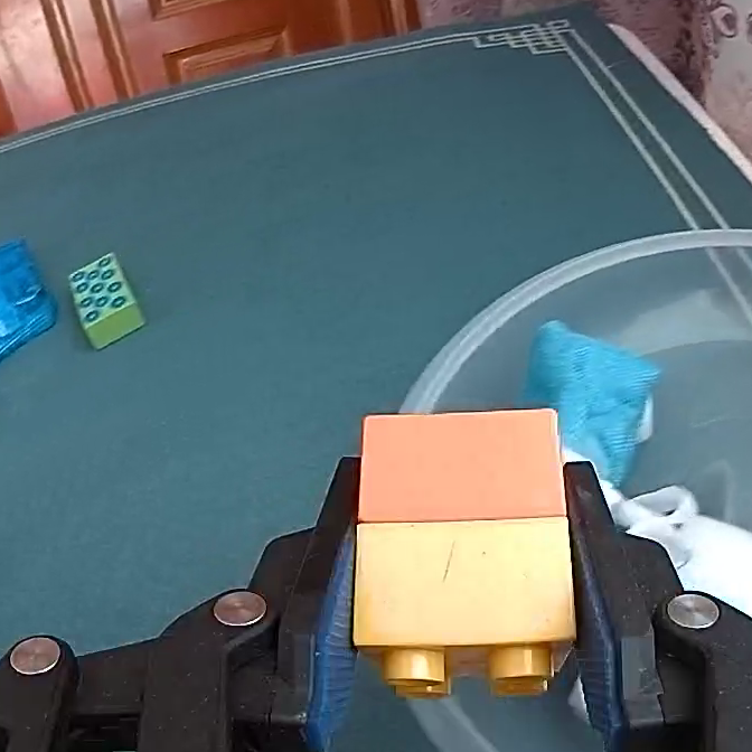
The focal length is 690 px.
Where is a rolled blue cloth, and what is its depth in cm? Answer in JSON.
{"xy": [590, 386], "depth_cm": 19.7}
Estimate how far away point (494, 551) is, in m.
0.093
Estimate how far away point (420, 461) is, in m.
0.104
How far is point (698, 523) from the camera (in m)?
0.159
